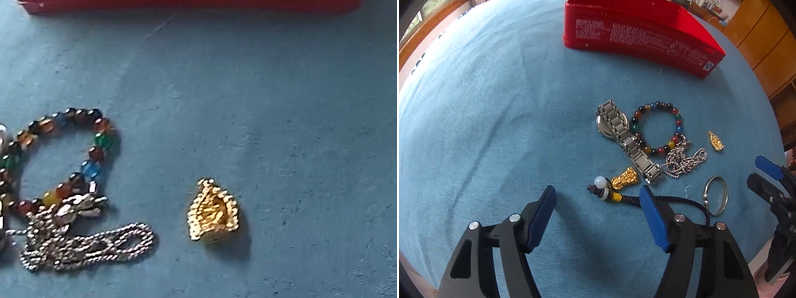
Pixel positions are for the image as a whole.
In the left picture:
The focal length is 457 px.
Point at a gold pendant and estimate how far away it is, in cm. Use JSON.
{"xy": [214, 214], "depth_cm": 17.7}
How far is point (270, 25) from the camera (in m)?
0.227
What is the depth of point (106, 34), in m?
0.255
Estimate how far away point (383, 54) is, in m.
0.203
